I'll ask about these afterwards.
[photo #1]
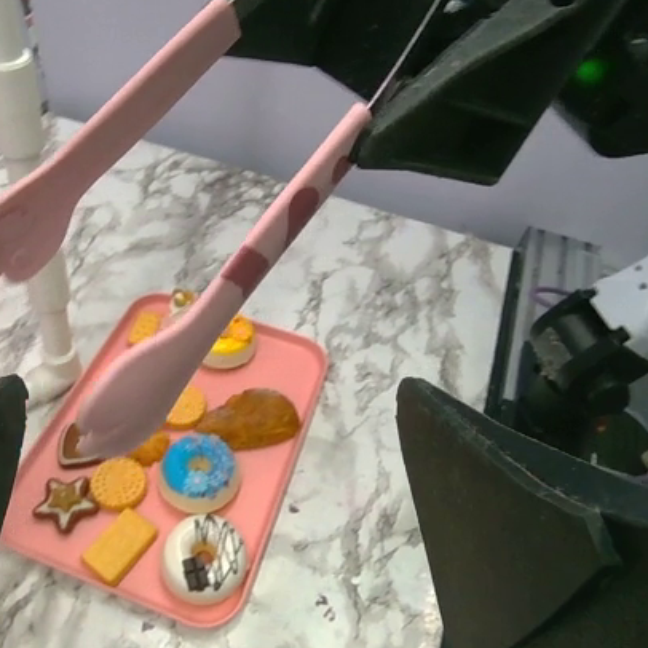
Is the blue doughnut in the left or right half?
Left.
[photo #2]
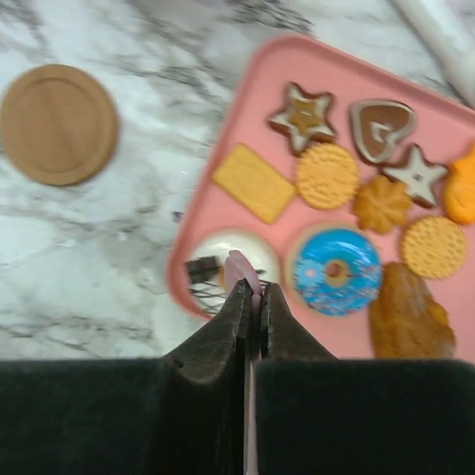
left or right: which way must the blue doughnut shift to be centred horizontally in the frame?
Left.
